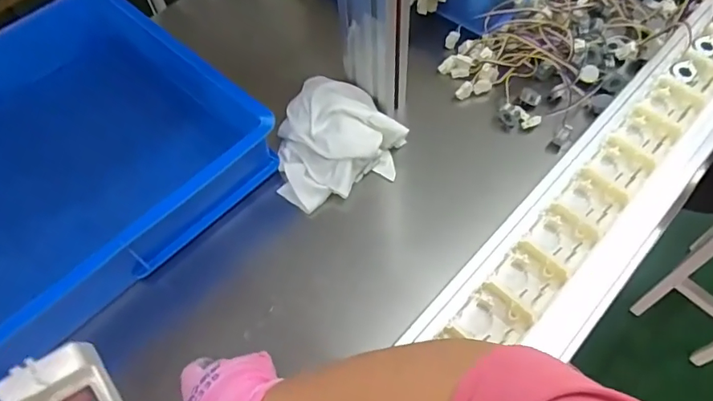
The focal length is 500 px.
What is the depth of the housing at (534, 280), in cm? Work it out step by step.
Opposite edges: (505, 257), (553, 297)
Real size ~ 5.2 cm
Apparent size = sqrt((553 - 505)**2 + (297 - 257)**2) = 62 px
Depth = focal length * real size / apparent size = 500 * 5.2 / 62 = 41.9 cm
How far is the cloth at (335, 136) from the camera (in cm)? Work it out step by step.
Opposite edges: (310, 77), (310, 213)
Real size ~ 17.4 cm
Apparent size = 213 - 77 = 136 px
Depth = focal length * real size / apparent size = 500 * 17.4 / 136 = 64.0 cm
